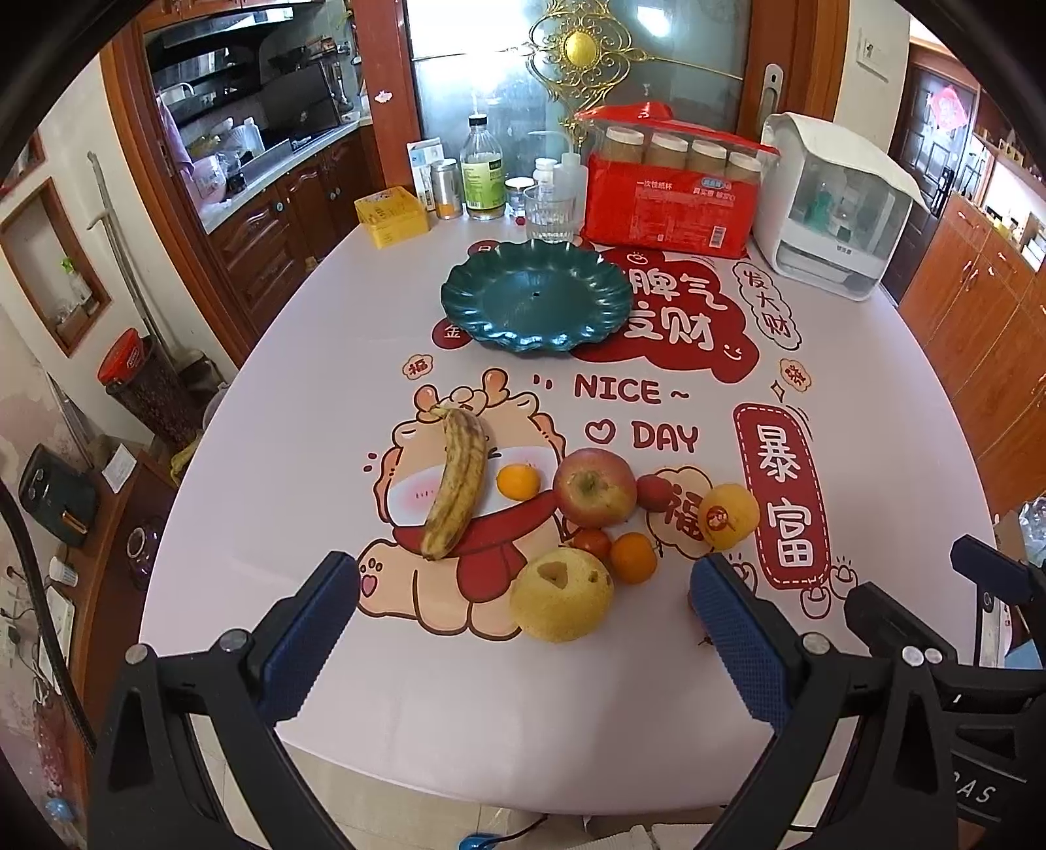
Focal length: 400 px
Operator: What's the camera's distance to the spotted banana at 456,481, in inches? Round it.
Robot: About 13in
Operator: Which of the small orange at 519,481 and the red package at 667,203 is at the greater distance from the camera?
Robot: The red package
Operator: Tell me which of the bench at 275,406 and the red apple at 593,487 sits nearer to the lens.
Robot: The red apple
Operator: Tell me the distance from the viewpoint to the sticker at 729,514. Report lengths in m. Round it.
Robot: About 0.28m
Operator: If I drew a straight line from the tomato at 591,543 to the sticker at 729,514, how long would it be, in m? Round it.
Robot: About 0.11m
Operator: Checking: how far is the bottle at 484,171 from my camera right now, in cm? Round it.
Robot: About 57cm
